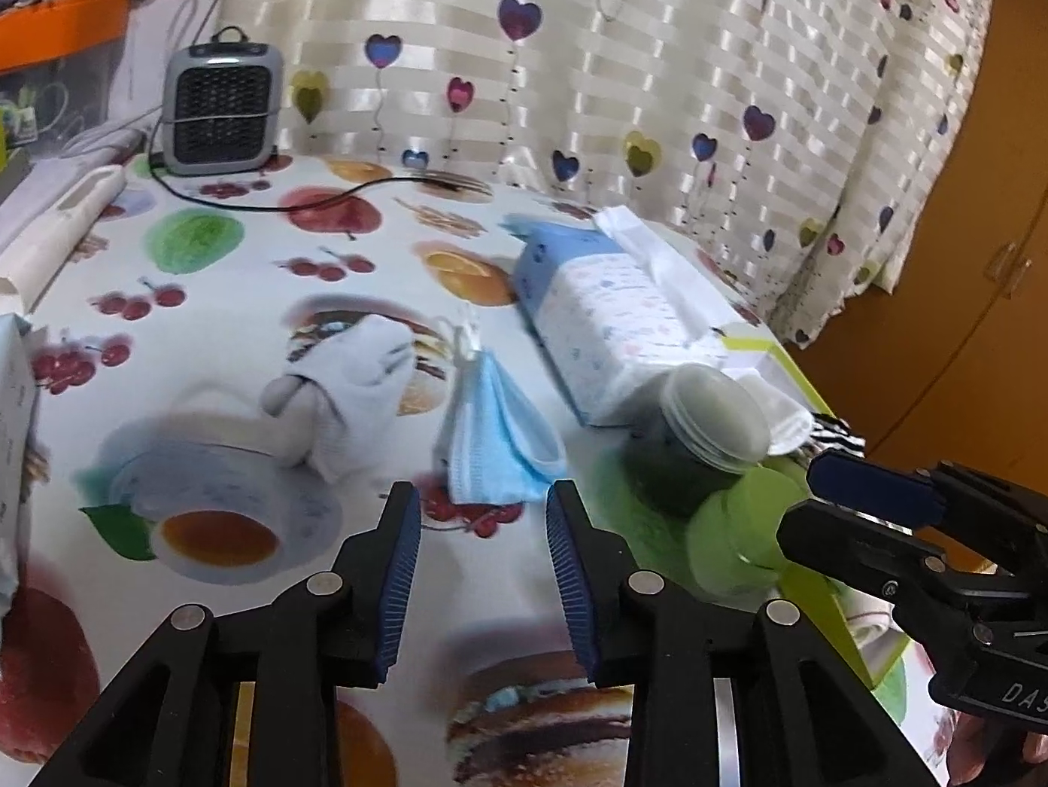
Of the two objects the blue face mask and the tissue pack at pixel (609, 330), which is shorter lengthwise in real life?
blue face mask
Does sliding the small heater across to the blue face mask bring it closer to the camera or take it farther from the camera?
closer
Relative to the photo, should the small heater be pushed down or up so it arrives at the blue face mask?
down
In the image, should the small heater move up or down to reach the tissue pack?
down
If the blue face mask were picked up and set down at the small heater, which way would it have moved across the image: left or right?
left
which way does the tissue pack need to move to get to the small heater? left or right?
left
